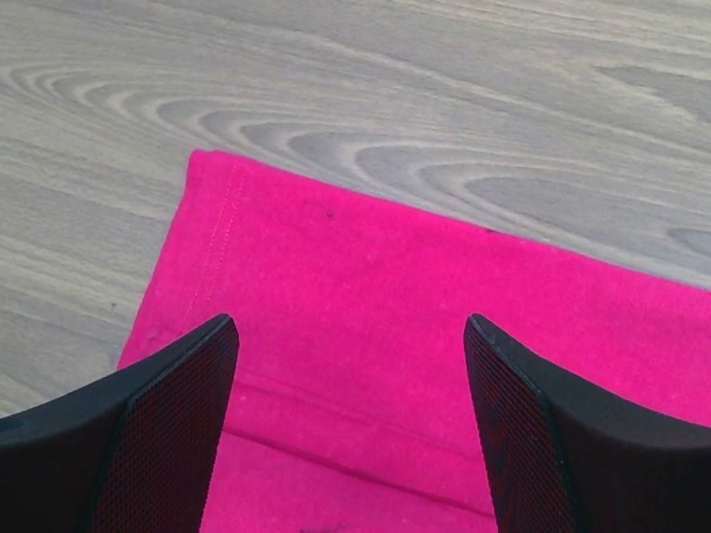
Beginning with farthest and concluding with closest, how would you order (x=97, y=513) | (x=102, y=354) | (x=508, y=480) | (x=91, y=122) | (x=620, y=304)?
1. (x=91, y=122)
2. (x=102, y=354)
3. (x=620, y=304)
4. (x=508, y=480)
5. (x=97, y=513)

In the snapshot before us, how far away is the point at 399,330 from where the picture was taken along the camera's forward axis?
0.810 feet

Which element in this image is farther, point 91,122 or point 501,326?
point 91,122

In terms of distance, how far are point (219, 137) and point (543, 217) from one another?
17.0 centimetres

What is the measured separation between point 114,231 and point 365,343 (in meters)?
0.144

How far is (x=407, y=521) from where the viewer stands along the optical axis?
0.758ft

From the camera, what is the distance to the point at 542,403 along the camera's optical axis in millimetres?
84

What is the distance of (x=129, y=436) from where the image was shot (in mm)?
87

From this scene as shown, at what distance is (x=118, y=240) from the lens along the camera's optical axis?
27.7 centimetres

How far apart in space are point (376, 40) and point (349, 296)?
5.38 inches

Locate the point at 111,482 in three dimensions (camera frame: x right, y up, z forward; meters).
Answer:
(-0.037, -0.033, 0.081)

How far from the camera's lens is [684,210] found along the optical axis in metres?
0.240

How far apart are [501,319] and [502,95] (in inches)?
4.42

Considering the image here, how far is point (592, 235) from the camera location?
0.244 meters

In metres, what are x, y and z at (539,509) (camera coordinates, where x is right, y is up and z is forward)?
(0.030, -0.040, 0.086)

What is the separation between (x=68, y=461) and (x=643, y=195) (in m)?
0.252

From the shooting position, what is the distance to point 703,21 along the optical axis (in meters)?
0.256

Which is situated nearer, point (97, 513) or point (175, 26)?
point (97, 513)

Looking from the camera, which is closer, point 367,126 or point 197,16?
point 367,126

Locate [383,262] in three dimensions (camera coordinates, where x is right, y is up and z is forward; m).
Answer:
(0.013, 0.002, 0.254)

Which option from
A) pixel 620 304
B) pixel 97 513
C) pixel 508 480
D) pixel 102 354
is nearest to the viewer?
pixel 97 513

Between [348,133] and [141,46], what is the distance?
0.131 m

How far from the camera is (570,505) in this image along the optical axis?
2.83 inches
